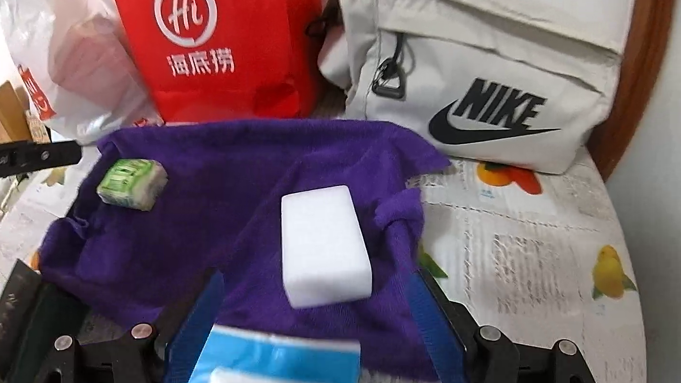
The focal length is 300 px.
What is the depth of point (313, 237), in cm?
18.8
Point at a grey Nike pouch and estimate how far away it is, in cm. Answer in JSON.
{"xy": [492, 75], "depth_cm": 21.5}
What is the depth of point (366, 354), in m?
0.147
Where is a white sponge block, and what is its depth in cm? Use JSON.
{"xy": [327, 267], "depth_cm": 16.9}
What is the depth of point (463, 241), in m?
0.229
